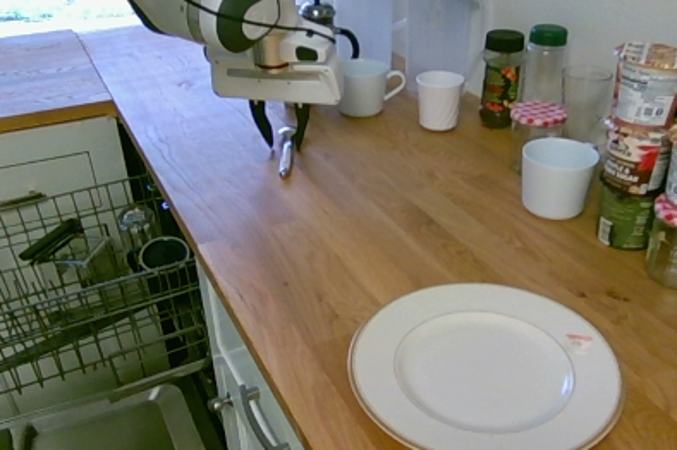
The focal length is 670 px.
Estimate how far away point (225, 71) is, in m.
0.998
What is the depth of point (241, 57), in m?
0.977
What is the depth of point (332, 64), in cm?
96.6
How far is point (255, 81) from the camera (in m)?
1.003
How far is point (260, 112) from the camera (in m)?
1.052
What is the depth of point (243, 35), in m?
0.832
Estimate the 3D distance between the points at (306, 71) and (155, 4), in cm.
22.7
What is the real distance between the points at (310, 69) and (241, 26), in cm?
16.3
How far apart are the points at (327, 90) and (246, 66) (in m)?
0.123
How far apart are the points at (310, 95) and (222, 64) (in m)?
0.135
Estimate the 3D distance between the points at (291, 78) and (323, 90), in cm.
5.1
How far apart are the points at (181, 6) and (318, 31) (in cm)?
20.9
